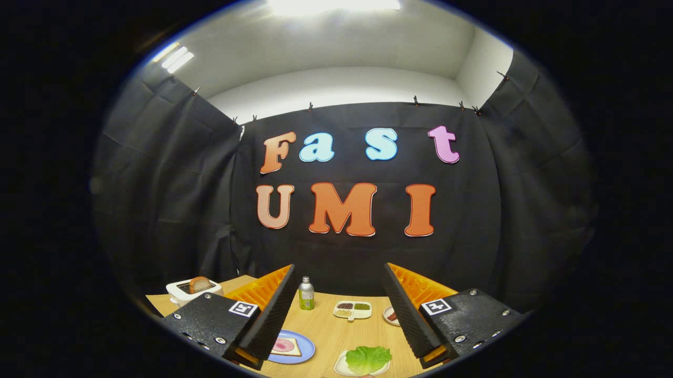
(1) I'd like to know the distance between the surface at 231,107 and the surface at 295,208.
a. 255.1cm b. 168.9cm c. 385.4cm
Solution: a. 255.1cm
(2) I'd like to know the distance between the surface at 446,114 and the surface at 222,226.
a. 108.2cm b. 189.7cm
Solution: b. 189.7cm
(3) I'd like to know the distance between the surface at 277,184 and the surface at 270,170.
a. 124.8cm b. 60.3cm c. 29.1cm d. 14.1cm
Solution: d. 14.1cm
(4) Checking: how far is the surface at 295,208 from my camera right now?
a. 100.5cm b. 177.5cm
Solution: a. 100.5cm
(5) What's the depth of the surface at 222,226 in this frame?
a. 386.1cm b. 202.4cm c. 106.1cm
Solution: c. 106.1cm
